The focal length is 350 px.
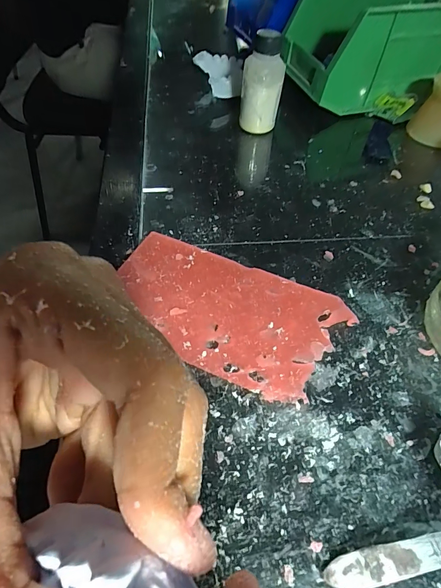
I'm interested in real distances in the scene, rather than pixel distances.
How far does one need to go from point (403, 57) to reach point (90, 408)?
0.398 metres

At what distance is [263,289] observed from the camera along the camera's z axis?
0.216 m

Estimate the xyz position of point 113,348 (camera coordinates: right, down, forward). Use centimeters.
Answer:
(-2.3, 1.2, 7.5)

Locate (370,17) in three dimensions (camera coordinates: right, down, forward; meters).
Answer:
(0.121, -0.224, 0.285)

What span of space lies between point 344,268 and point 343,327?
4.9cm

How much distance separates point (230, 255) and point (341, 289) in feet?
0.246

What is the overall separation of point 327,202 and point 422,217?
7.2 centimetres

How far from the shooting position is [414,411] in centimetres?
17.9

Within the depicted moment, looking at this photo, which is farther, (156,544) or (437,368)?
(437,368)

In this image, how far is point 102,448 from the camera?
0.094 metres

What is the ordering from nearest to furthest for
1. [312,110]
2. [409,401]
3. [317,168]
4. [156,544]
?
[156,544] → [409,401] → [317,168] → [312,110]

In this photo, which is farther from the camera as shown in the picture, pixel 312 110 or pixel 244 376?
pixel 312 110

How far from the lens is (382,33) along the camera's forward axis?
30.1 centimetres

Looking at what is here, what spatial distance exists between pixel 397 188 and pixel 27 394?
29.5cm

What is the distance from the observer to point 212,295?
8.36 inches

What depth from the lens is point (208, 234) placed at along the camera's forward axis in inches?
9.72

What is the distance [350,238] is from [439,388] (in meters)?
0.114

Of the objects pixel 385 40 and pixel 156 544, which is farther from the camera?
pixel 385 40

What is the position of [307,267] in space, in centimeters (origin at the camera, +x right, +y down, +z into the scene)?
(5.8, -1.8, 23.4)

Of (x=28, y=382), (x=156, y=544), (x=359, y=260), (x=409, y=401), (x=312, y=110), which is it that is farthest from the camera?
(x=312, y=110)

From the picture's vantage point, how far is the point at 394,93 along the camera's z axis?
35.1 centimetres

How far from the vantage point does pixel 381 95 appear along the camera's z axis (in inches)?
13.78

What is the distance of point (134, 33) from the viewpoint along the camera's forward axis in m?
0.458
